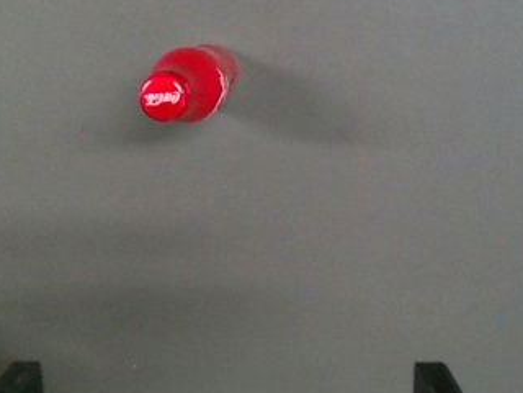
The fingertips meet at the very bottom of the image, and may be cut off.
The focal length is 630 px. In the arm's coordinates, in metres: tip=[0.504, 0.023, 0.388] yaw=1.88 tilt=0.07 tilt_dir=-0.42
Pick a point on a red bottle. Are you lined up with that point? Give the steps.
Red bottle: at (190, 82)
Where the gripper would land: (272, 137)
Offset right in the picture ≈ -0.041 m
Offset up in the picture ≈ 0.058 m
Picture right, in the arm's axes = (cos(yaw), sin(yaw)) = (cos(1.88), sin(1.88)) = (-0.304, 0.953)
Picture up, in the arm's axes = (-sin(yaw), cos(yaw)) = (-0.953, -0.304)
Move = offset right * picture right + offset up * picture up = -0.041 * (-0.304, 0.953) + 0.058 * (-0.953, -0.304) = (-0.043, -0.057) m
Goal = tip + move = (0.504, 0.023) + (-0.043, -0.057) = (0.461, -0.034) m
Distance to move = sqrt((-0.043)^2 + (-0.057)^2) = 0.071 m
Lined up (within 0.02 m)? 0.071 >= 0.02, so no
